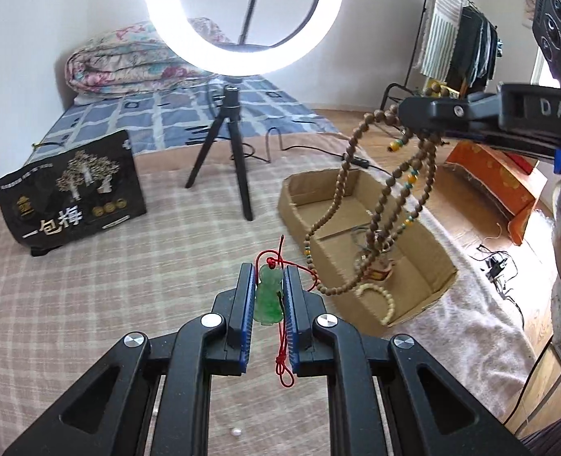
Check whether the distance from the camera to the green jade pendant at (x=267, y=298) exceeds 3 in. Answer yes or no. Yes.
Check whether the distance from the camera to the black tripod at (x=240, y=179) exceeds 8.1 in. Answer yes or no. Yes.
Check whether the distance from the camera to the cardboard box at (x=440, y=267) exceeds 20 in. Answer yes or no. No.
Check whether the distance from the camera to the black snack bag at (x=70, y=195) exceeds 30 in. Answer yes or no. No.
